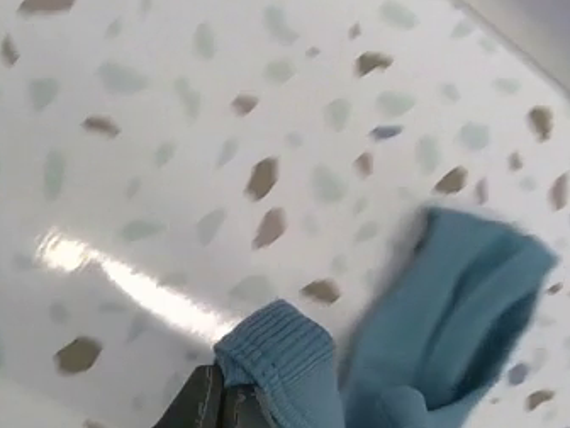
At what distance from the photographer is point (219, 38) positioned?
0.300 meters

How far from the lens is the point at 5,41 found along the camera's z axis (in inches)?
10.36

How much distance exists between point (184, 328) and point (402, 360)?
0.367 ft

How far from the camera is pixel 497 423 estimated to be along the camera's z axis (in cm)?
35.7

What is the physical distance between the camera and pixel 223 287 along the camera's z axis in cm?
29.5

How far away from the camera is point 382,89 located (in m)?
0.333

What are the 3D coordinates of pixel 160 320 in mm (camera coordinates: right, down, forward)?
(-54, 46, 283)

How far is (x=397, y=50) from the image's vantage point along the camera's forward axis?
338 millimetres

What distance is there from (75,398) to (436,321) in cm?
17.7

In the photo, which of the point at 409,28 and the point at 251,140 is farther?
the point at 409,28

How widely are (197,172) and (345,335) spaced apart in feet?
0.348

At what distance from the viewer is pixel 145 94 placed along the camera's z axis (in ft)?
0.935

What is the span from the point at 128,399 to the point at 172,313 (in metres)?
0.042

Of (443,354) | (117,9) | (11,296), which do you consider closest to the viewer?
(11,296)

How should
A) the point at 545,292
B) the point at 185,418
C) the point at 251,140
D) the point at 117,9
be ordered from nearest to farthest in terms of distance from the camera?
the point at 185,418 → the point at 117,9 → the point at 251,140 → the point at 545,292

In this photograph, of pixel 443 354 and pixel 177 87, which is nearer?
pixel 177 87

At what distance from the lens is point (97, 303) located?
0.273 meters

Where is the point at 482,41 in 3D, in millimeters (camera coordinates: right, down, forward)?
(103, -90, 359)

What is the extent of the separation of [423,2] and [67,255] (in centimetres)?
21.4

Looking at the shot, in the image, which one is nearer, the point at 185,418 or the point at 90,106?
the point at 185,418

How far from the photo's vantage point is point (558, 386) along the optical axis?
0.375m

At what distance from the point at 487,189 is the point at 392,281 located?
0.076 metres

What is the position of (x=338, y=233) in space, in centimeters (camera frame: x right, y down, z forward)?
(2.5, 1.0, 32.0)
